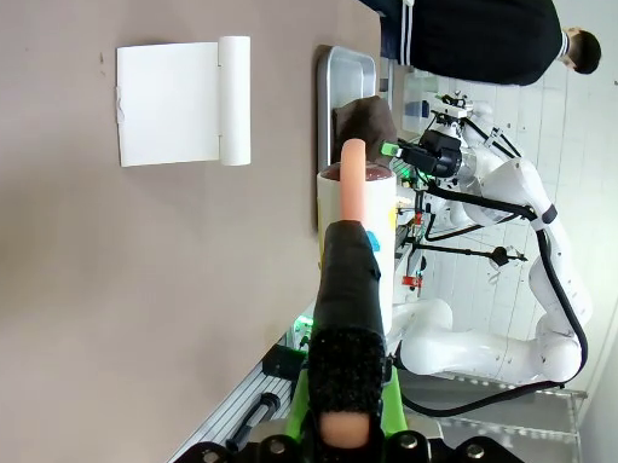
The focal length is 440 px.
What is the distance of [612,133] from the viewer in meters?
3.122

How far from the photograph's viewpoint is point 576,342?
2.888ft

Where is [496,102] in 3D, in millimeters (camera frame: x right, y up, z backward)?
(1643, 1173, -3526)

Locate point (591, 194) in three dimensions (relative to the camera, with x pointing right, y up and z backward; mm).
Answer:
(2502, 383, -3320)

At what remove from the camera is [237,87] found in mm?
340

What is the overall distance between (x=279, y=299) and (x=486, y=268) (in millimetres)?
3690

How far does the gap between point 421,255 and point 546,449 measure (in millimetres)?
2139

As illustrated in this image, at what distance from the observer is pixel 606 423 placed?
9.311ft

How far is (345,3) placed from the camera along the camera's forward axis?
79.2 cm

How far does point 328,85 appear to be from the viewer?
2.325ft

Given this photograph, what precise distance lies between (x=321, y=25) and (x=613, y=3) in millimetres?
3799

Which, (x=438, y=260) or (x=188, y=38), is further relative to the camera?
(x=438, y=260)

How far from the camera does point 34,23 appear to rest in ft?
0.794

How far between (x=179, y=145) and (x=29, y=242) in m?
0.147

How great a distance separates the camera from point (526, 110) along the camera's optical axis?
11.270ft

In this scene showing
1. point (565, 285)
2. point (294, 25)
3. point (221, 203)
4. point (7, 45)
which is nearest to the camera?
point (7, 45)

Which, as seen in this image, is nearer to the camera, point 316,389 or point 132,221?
point 316,389
